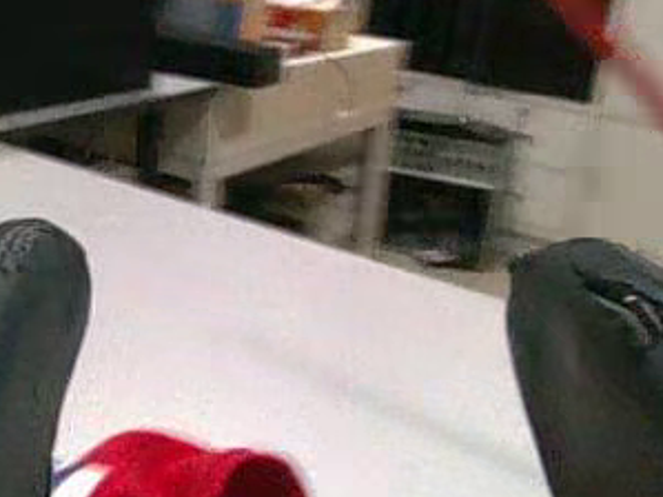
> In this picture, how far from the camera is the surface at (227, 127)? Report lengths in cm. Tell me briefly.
Seen from the camera, the surface at (227, 127) lies at a depth of 110.8 cm.
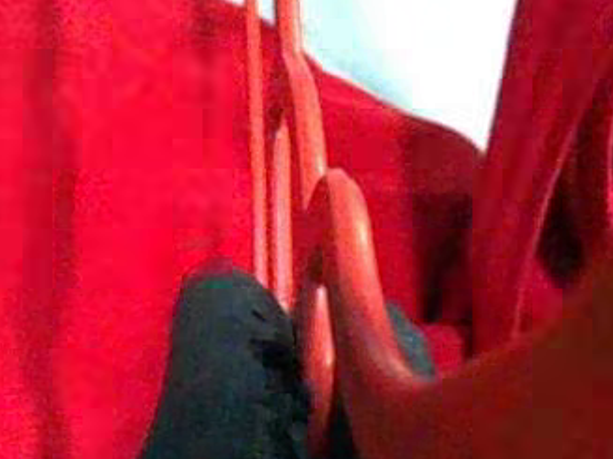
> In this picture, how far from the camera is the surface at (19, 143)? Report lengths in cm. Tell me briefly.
Seen from the camera, the surface at (19, 143) lies at a depth of 19.0 cm.
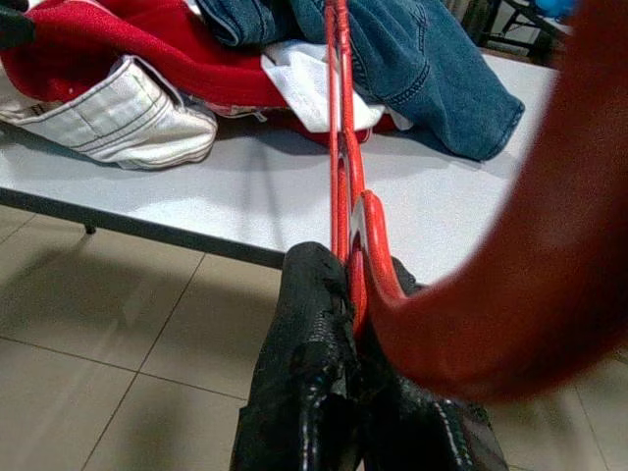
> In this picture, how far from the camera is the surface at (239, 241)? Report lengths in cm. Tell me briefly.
Seen from the camera, the surface at (239, 241) lies at a depth of 22.9 cm.
